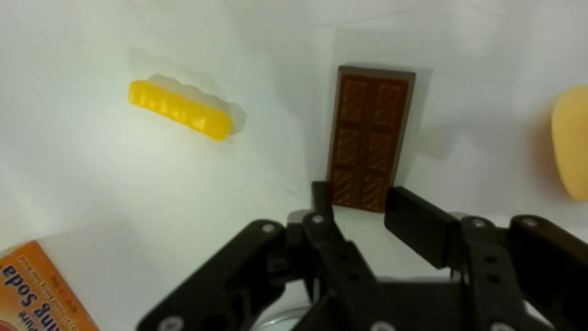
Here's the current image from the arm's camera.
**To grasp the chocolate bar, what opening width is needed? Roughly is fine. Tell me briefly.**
It's about 3 centimetres across.

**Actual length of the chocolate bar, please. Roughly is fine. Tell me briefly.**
It's 6 centimetres long.

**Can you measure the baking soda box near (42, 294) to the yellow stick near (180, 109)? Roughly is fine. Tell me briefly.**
18 centimetres or so.

